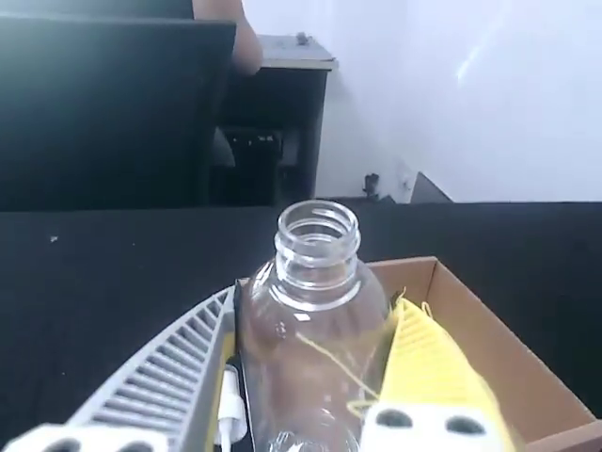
front-most of pixel [478, 309], pixel [64, 240]: pixel [478, 309]
how much farther pixel [453, 130] is than pixel [249, 251] (cm): 86.0
pixel [309, 138] camera distance (cm): 181.0
depth reading for pixel [242, 407] (cm): 26.0
Euclidean distance pixel [242, 407] to pixel [478, 309] (cm): 16.4
range to pixel [300, 75] (cm): 167.2
